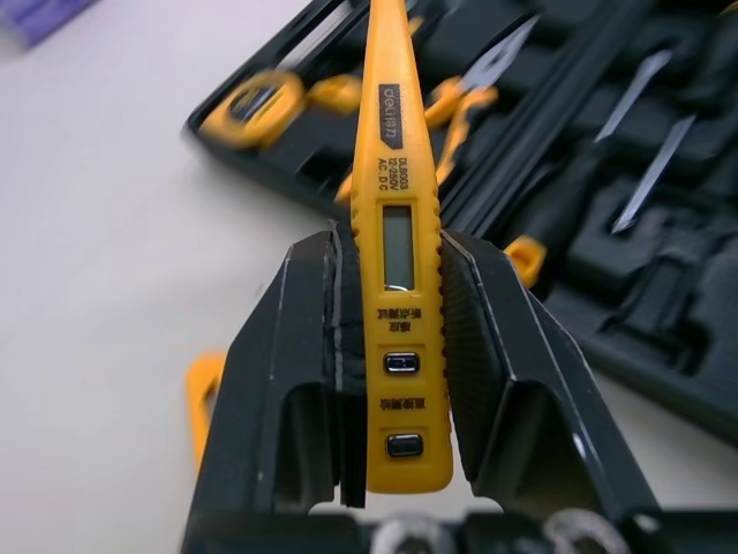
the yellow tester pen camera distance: 8.3 centimetres
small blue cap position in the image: can't see any small blue cap
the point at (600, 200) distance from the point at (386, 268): 16.4 centimetres
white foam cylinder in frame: no
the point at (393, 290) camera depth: 7.6 centimetres
